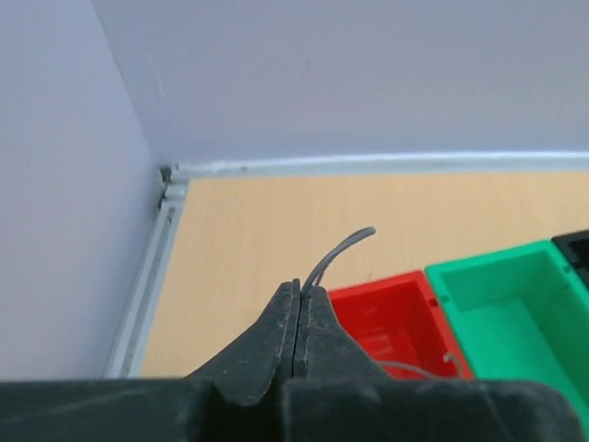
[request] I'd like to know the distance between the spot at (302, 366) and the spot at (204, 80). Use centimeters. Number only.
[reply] 51.7
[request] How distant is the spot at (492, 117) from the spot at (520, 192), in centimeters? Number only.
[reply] 9.8
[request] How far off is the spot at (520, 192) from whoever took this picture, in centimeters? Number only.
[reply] 55.6
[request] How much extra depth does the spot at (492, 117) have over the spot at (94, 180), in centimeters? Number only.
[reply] 8.3
